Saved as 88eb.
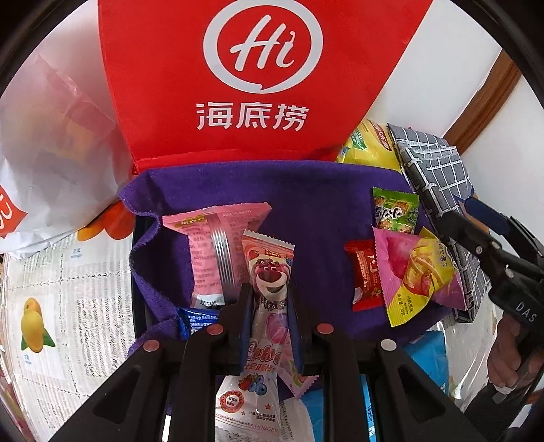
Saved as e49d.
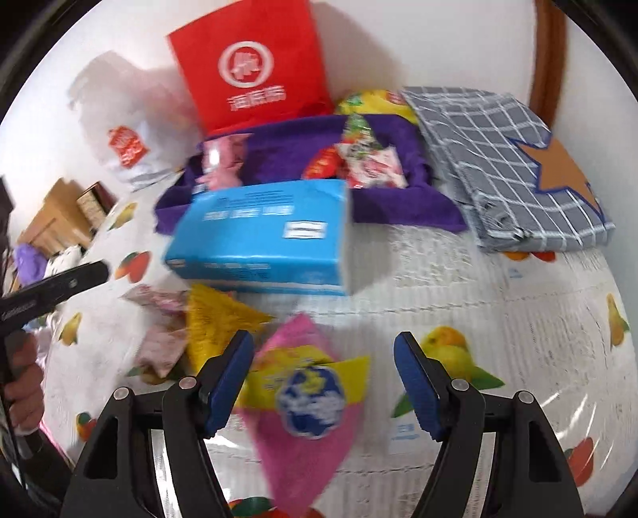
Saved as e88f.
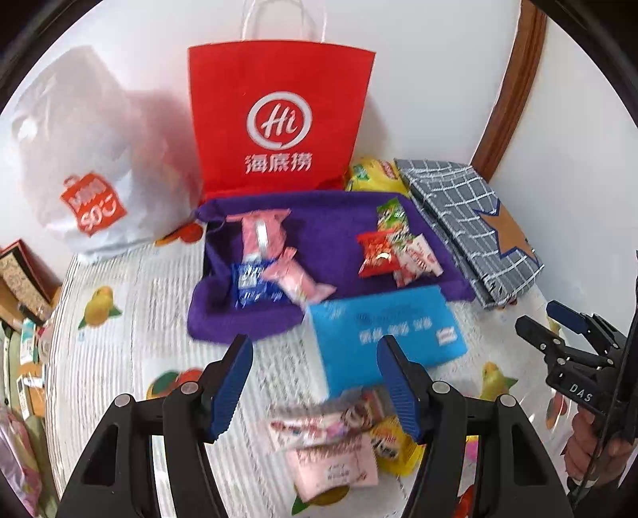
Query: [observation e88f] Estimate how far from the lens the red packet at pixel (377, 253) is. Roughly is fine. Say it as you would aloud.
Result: thirty-two centimetres
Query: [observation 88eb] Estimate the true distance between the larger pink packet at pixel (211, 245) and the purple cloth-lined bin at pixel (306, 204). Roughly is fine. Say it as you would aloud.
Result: thirteen centimetres
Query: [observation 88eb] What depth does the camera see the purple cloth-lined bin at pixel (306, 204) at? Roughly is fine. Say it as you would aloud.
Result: twenty-three centimetres
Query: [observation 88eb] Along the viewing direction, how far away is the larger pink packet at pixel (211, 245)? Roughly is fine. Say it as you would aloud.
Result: thirteen centimetres
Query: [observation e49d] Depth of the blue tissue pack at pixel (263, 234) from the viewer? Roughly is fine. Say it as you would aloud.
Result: seventeen centimetres
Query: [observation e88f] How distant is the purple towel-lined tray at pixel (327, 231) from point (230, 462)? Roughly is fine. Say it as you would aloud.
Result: thirty-three centimetres
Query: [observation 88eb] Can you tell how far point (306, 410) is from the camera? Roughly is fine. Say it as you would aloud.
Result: ten centimetres
